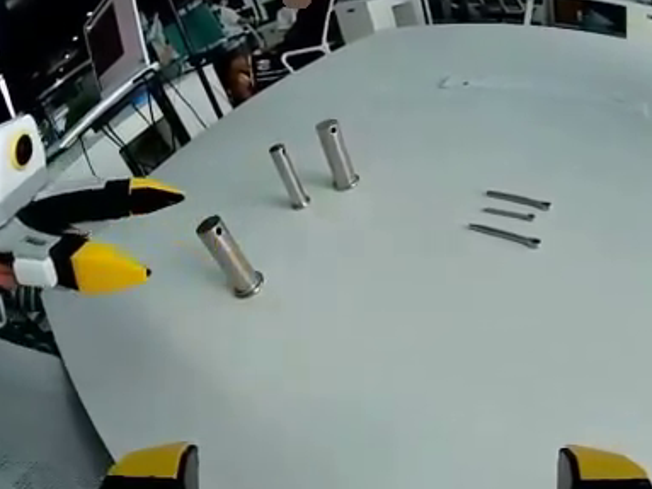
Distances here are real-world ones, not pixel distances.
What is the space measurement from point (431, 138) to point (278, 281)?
22.3cm

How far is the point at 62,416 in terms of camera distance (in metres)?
0.244

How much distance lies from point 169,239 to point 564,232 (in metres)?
0.388

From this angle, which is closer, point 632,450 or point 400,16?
point 632,450

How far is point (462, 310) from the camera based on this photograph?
0.198 meters

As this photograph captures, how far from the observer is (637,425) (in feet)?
0.357

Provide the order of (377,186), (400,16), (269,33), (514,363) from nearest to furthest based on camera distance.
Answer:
(514,363) → (377,186) → (400,16) → (269,33)

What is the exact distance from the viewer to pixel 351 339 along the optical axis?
0.209 metres

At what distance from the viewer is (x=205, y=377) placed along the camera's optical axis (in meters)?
0.225

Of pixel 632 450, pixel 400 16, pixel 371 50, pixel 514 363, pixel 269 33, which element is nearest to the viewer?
pixel 632 450

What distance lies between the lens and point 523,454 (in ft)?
0.415

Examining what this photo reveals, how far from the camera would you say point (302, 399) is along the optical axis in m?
0.190

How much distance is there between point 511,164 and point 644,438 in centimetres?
24.8

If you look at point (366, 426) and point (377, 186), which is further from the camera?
point (377, 186)

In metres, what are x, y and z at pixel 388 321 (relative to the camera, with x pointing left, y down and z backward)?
(-0.038, 0.046, -0.211)

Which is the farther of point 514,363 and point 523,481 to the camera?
point 514,363

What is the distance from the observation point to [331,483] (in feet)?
0.487

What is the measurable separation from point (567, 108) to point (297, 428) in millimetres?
438

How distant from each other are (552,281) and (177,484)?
217 millimetres

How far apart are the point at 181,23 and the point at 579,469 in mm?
2108

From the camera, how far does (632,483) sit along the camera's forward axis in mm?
52

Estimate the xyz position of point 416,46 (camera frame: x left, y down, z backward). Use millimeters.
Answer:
(-190, -455, -716)

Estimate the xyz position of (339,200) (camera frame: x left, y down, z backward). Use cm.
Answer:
(-1.2, -4.0, -32.5)
